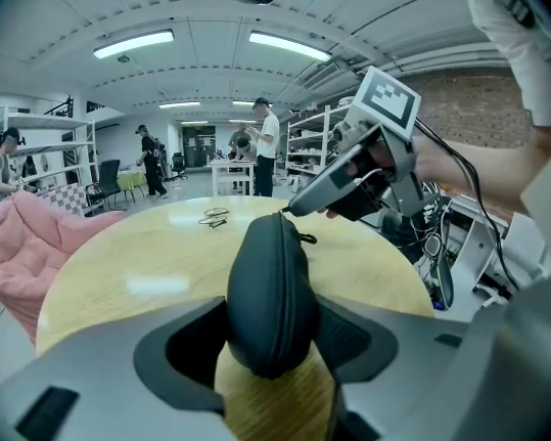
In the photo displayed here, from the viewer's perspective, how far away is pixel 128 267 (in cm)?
16.4

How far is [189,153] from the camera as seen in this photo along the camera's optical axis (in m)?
5.429

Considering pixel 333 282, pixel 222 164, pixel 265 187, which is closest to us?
pixel 333 282

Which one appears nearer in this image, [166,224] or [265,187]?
[166,224]

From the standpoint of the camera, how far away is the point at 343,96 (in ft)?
9.530

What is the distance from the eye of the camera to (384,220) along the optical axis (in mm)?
1370

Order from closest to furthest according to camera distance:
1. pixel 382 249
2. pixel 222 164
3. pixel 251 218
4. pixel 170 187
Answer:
pixel 382 249, pixel 251 218, pixel 222 164, pixel 170 187

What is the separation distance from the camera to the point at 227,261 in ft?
0.691

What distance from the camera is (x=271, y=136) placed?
199.5 cm

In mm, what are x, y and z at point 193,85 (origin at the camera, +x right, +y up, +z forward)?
(-2167, 3675, 3063)

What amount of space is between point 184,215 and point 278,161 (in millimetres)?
5894

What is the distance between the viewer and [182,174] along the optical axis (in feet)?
18.597

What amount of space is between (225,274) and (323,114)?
365.3cm

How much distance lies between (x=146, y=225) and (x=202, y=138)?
6.463 m

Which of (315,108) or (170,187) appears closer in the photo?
(315,108)

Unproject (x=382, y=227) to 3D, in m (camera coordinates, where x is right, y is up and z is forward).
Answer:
(1.081, -0.070, 1.387)

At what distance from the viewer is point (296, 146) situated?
4.593 meters

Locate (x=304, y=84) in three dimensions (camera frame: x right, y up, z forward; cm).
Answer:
(70.6, 322.2, 294.5)

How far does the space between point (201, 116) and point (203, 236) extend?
6.795m

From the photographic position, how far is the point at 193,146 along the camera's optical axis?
210.41 inches

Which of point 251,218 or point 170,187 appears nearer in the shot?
point 251,218

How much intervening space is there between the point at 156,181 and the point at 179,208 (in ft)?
12.587

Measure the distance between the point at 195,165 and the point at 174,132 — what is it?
162.3 centimetres
